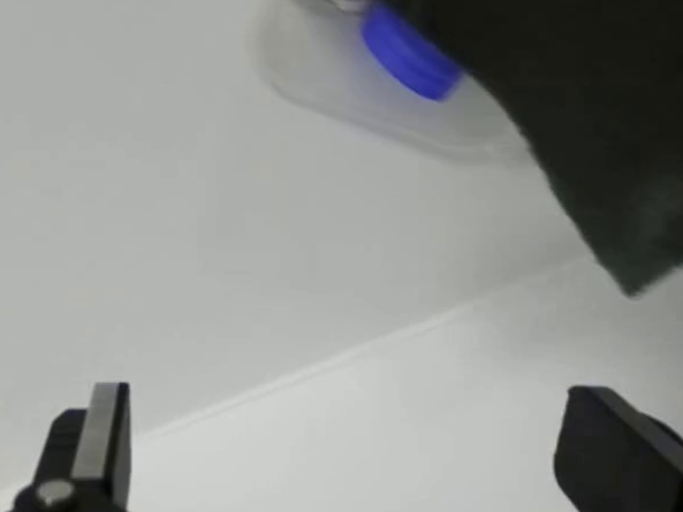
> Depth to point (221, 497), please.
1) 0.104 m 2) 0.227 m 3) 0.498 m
3
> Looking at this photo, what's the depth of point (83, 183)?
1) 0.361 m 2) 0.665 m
1
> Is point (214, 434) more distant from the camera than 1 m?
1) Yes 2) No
2
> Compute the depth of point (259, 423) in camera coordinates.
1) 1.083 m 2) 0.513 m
2
